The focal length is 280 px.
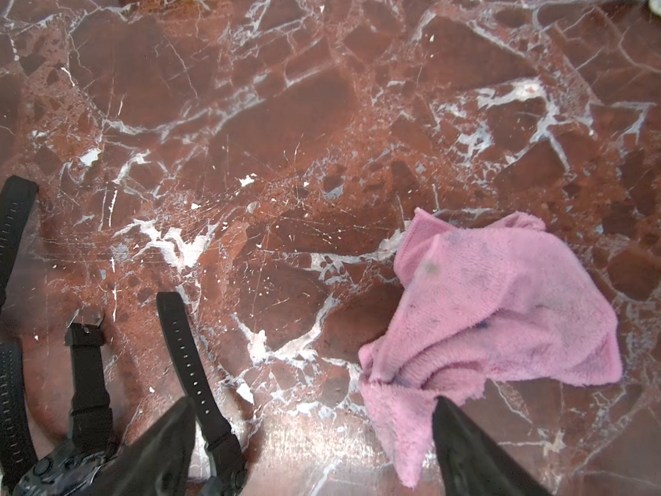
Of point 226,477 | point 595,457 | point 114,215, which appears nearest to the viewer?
point 226,477

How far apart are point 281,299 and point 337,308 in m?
0.04

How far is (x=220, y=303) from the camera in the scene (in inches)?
8.75

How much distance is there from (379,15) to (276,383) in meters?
0.31

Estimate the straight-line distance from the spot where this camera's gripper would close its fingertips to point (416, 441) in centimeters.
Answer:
8.0

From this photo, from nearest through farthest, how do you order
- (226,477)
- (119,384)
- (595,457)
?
(226,477)
(595,457)
(119,384)

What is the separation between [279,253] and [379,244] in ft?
0.27

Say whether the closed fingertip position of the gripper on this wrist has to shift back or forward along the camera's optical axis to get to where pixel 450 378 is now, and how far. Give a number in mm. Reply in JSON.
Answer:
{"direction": "forward", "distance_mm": 54}

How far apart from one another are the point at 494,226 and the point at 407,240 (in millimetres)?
64

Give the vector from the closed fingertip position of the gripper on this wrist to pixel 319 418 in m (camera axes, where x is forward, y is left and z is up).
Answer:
(0.111, 0.002, -0.067)

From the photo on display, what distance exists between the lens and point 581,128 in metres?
0.23

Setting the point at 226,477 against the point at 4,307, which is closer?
the point at 226,477

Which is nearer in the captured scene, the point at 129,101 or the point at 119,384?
the point at 119,384

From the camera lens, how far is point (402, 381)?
157 millimetres

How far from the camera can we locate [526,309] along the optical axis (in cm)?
19.4

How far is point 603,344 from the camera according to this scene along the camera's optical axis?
0.20 m

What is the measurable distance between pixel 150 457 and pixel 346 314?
0.16 m

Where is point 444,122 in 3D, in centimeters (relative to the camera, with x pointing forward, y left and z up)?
(23.6, -9.2, 9.6)

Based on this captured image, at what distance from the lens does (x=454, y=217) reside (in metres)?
0.22

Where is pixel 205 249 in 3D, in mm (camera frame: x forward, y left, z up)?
(230, 106, -1)

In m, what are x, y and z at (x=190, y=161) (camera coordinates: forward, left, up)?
(0.243, 0.127, 0.072)

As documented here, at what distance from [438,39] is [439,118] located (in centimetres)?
6.8

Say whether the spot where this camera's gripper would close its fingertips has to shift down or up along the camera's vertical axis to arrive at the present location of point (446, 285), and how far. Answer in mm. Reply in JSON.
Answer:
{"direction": "up", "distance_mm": 28}

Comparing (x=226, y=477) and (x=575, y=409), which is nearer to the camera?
(x=226, y=477)

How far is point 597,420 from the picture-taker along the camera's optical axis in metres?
0.20

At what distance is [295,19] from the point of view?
0.26 metres

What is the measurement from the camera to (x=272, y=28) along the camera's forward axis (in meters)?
0.26
